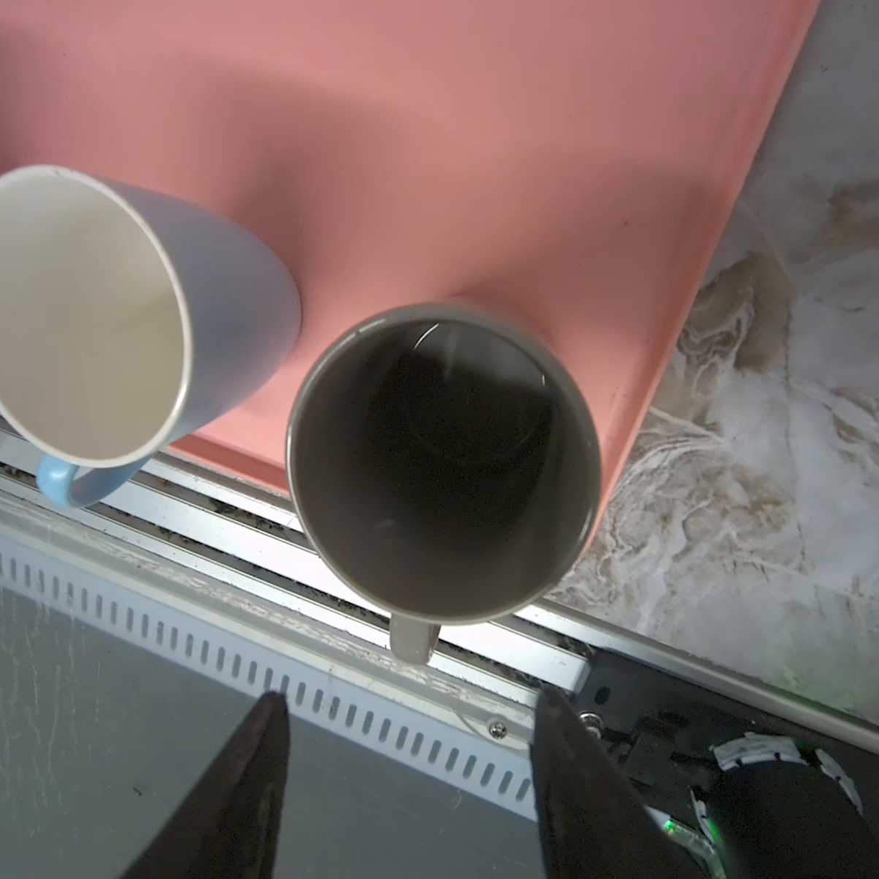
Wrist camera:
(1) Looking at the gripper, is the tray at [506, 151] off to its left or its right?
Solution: right
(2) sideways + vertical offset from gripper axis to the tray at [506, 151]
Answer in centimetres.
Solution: 4.2 right, 9.4 up
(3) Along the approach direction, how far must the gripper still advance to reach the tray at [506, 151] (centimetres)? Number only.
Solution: 16.9
